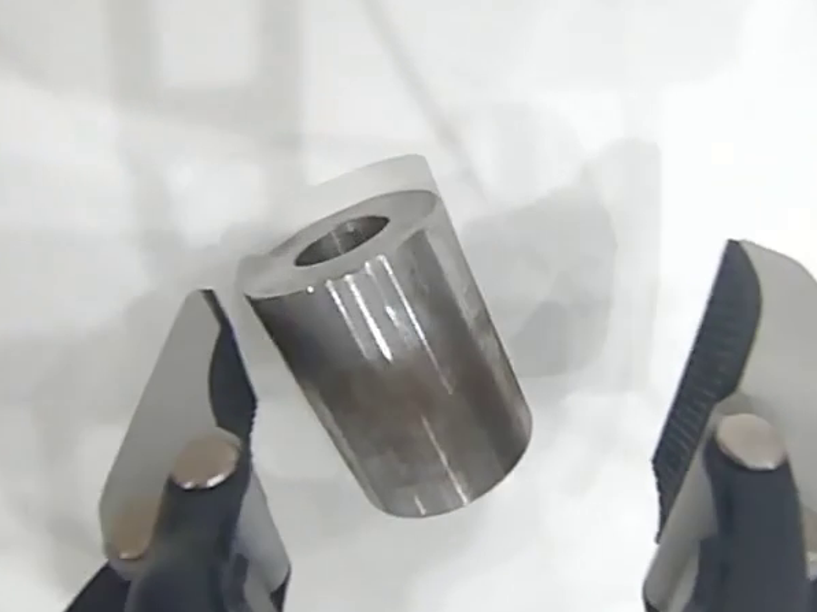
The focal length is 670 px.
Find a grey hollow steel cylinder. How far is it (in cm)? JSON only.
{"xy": [370, 304], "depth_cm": 10.1}
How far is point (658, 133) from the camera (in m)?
0.137
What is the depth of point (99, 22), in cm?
11.3
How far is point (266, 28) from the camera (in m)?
0.118
